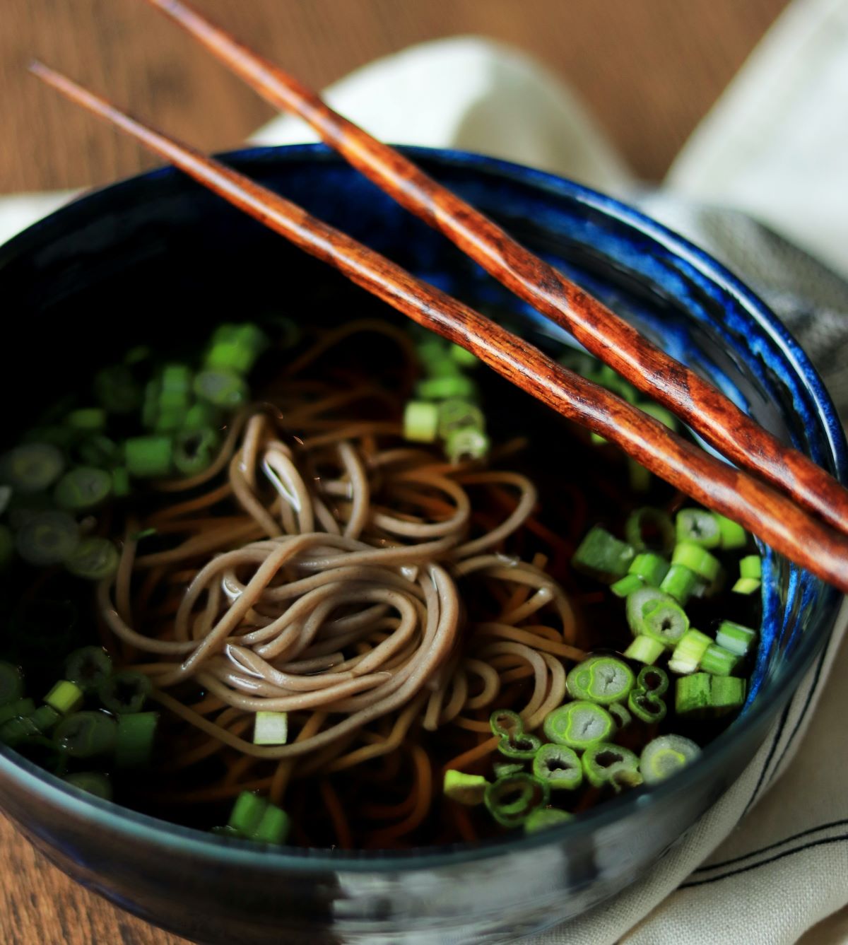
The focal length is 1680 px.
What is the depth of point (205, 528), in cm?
31.1
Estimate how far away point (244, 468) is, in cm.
31.9
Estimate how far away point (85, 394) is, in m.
0.329
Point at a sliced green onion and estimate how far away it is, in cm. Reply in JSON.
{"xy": [579, 725], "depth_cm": 28.7}
